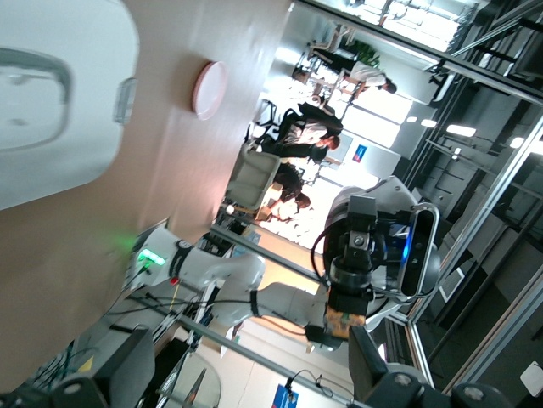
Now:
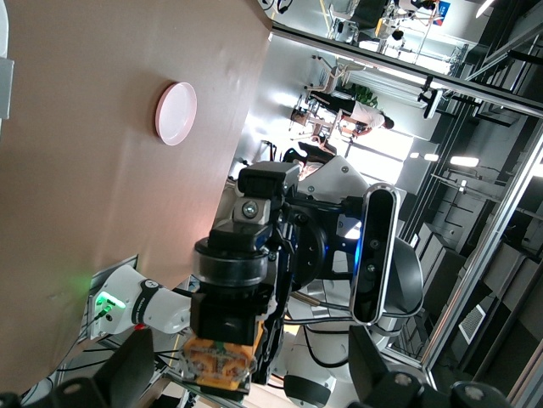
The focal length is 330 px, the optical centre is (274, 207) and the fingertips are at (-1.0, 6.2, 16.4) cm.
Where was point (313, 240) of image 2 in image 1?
[378, 244]
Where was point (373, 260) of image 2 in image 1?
[416, 256]
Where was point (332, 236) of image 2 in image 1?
[386, 237]
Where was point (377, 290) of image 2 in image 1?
[417, 277]
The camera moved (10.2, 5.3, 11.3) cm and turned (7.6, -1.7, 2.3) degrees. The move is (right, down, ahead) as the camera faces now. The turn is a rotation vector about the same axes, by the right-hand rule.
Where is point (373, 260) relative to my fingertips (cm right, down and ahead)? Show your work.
Match in image 1: (416, 256)
Lens distortion: small
Without the rotation = (416, 256) rotated by (-7.6, 1.7, -2.3) degrees = (435, 297)
Disparity in x = 435 - 373 = 62 px
Pixels from centre = 435 - 274 = 161 px
Depth = (focal length × move right - pixels from centre × move ahead) / disparity = (330 × 10.2 - 161 × 11.3) / 62 = (3366 - 1819.3) / 62 = 1546.7 / 62 = 24.9 cm
Right of the camera = (x - centre x) × depth / focal length = (373 - 274) × 24.9 / 330 = 7.5 cm
Down from the camera = (y - centre y) × depth / focal length = (260 - 207) × 24.9 / 330 = 4.0 cm
From the fingertips = (right, down, depth) - fingertips = (7.5, 4.0, 24.9) - (-1.0, 6.2, 16.4) = (8.5, -2.2, 8.5) cm
Would the fingertips close on that exact spot? no
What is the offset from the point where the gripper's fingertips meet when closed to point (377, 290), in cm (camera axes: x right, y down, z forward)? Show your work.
Match in image 1: (417, 277)
Lens distortion: small
Without the rotation = (417, 277) rotated by (-7.6, 1.7, -2.3) degrees = (438, 319)
Disparity in x = 438 - 377 = 61 px
Pixels from centre = 438 - 274 = 164 px
Depth = (focal length × move right - pixels from centre × move ahead) / disparity = (330 × 10.2 - 164 × 11.3) / 61 = (3366 - 1853.2) / 61 = 1512.8 / 61 = 24.8 cm
Right of the camera = (x - centre x) × depth / focal length = (377 - 274) × 24.8 / 330 = 7.7 cm
Down from the camera = (y - centre y) × depth / focal length = (290 - 207) × 24.8 / 330 = 6.2 cm
From the fingertips = (right, down, depth) - fingertips = (7.7, 6.2, 24.8) - (-1.0, 6.2, 16.4) = (8.7, 0.0, 8.4) cm
Would the fingertips close on that exact spot? no
